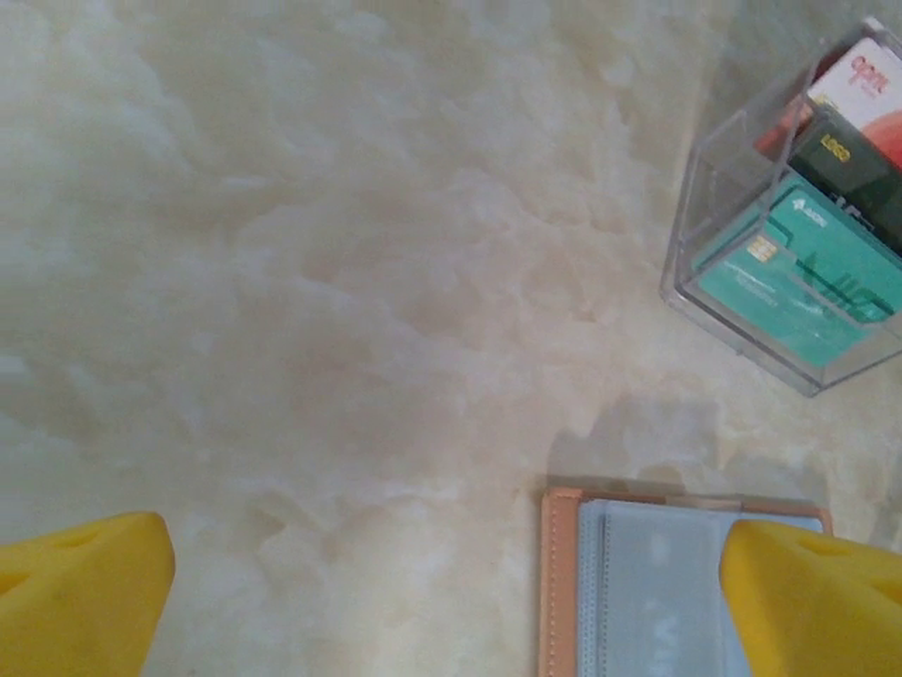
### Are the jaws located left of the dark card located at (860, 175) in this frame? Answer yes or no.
yes

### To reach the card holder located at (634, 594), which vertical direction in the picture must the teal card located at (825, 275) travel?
down

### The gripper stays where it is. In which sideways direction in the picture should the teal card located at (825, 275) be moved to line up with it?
left

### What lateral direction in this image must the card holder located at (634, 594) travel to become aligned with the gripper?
left

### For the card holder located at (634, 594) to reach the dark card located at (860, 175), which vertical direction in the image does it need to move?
up

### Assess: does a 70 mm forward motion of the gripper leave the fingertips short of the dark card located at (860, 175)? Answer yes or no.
yes

